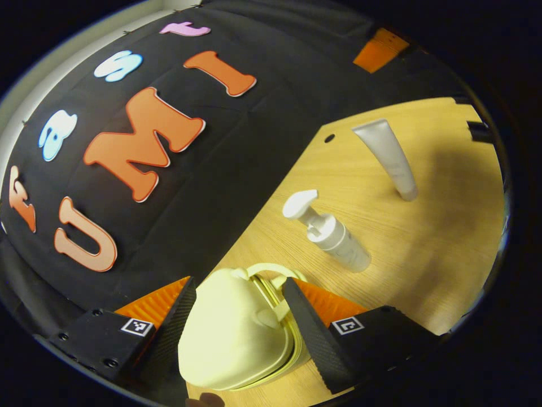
From where the picture was taken, the white pump bottle at (335, 240) is about 0.222 m away.
The image puts the spot at pixel (204, 121) at a depth of 0.537 m.
Between the spot at pixel (308, 336) and the spot at pixel (86, 243), the one closer to the camera is the spot at pixel (308, 336).
Going straight from the spot at pixel (86, 243) to the white pump bottle at (335, 240) covers 0.842 m.
Weighing the spot at pixel (189, 231) against the spot at pixel (144, 146) for camera distance, the nearer is the spot at pixel (144, 146).
The segment joining the spot at pixel (232, 284) and the spot at pixel (170, 208) has a length of 0.465 m.
From the camera's viewpoint, the farther of the spot at pixel (232, 284) and the spot at pixel (170, 208) is the spot at pixel (170, 208).
